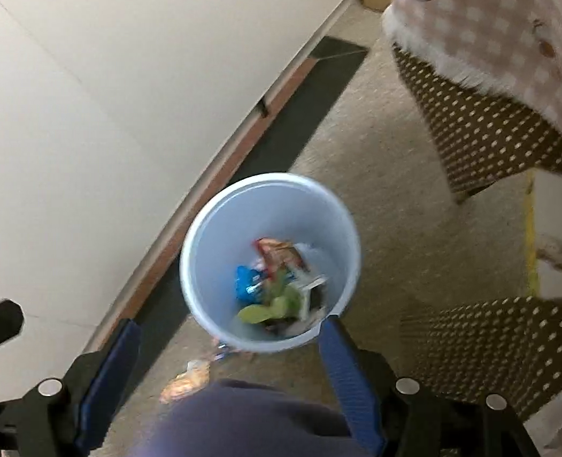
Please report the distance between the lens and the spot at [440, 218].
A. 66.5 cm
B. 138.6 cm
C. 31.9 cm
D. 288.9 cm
A. 66.5 cm
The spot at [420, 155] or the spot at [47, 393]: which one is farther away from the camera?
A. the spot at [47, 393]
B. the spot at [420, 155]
B. the spot at [420, 155]
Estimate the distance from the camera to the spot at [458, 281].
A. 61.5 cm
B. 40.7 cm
A. 61.5 cm
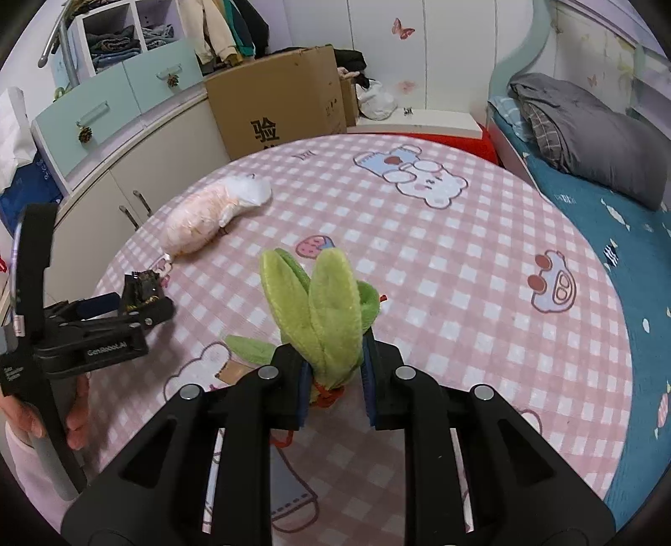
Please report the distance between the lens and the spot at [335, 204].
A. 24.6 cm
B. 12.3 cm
A. 24.6 cm
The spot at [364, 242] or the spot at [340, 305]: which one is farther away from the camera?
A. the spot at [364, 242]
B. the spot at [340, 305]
A. the spot at [364, 242]
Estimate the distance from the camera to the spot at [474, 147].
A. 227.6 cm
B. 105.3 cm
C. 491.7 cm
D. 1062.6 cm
B. 105.3 cm
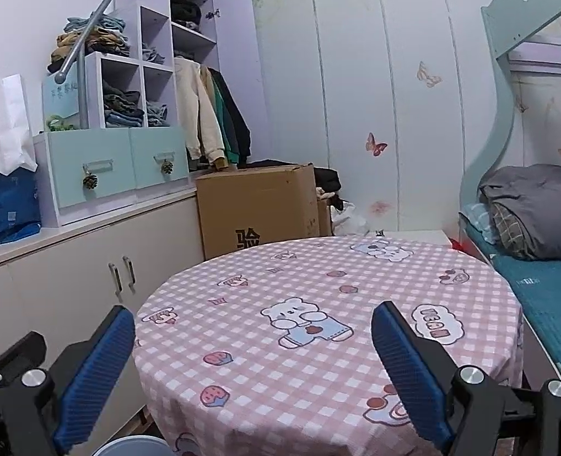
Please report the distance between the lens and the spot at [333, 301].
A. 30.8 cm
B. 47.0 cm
B. 47.0 cm
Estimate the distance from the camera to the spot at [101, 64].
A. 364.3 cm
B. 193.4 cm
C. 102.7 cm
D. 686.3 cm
C. 102.7 cm
